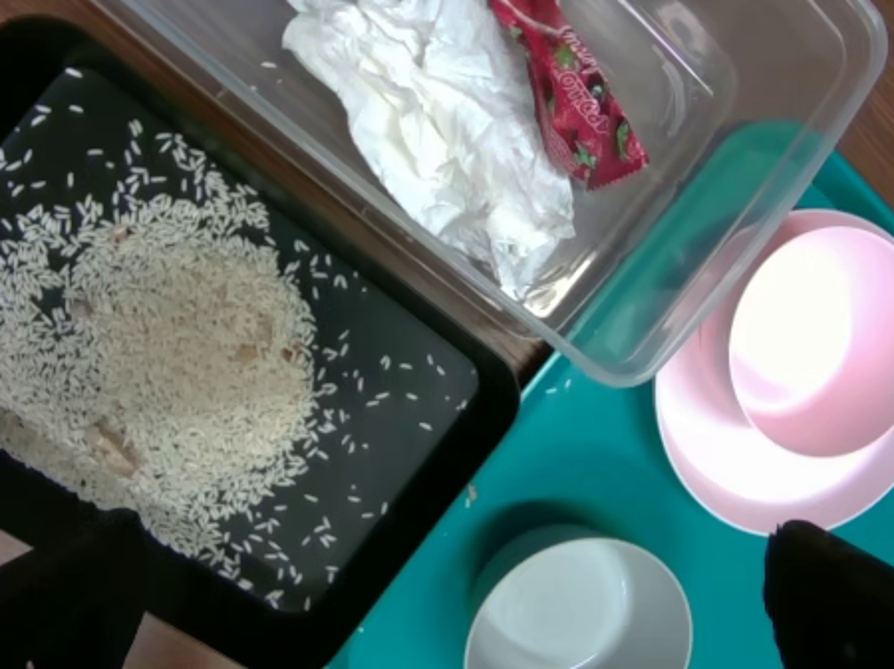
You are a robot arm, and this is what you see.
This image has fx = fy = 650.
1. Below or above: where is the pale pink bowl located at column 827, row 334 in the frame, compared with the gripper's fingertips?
above
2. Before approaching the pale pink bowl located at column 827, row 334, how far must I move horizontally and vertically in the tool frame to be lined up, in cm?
21.6 centimeters right, then 10.4 centimeters down
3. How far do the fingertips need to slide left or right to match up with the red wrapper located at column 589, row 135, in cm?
5.7 centimeters right
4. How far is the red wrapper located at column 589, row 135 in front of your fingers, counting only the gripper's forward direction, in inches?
8.8 inches
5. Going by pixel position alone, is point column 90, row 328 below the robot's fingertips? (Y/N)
N
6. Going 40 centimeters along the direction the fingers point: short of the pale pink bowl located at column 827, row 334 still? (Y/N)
N
